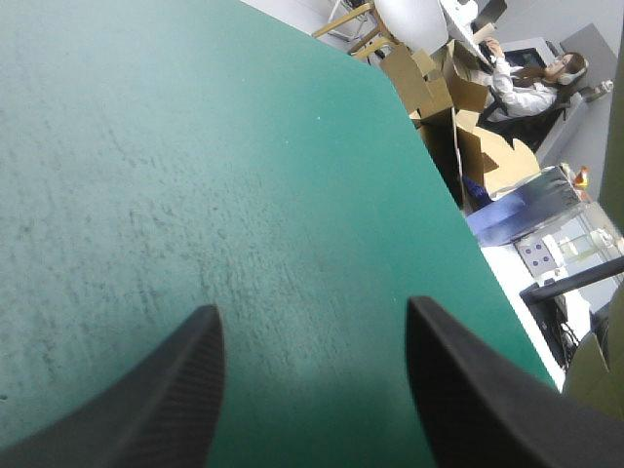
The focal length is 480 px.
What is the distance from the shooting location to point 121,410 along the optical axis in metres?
0.074

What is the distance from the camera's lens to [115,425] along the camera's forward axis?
0.230 ft

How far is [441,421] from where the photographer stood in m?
0.096

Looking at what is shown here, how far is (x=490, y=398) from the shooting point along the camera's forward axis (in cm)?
7.4

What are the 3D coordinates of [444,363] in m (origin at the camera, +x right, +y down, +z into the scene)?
(0.027, 0.030, 0.095)

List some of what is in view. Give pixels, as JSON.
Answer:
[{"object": "cover", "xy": [194, 145]}]

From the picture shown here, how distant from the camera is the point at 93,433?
2.68 inches

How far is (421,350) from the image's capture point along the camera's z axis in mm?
109

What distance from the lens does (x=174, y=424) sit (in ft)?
0.269

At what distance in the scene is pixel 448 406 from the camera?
0.096 m

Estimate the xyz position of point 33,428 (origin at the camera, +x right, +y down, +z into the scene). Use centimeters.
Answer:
(-13.3, 10.6, 23.7)
